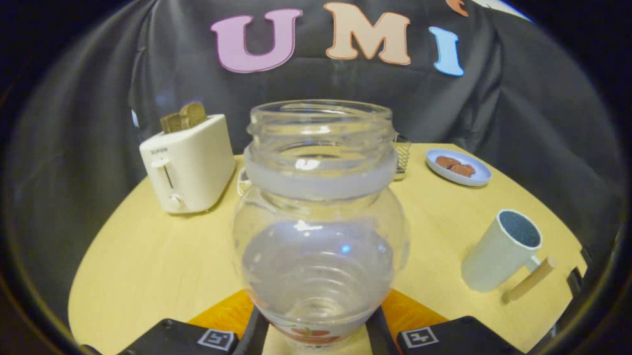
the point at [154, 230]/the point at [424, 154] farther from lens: point at [424, 154]
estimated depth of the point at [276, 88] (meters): 0.619
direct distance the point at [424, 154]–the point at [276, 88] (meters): 0.525
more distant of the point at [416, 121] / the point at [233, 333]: point at [416, 121]
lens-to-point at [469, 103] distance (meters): 0.735
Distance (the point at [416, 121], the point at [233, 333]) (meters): 0.886
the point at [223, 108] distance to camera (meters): 0.611
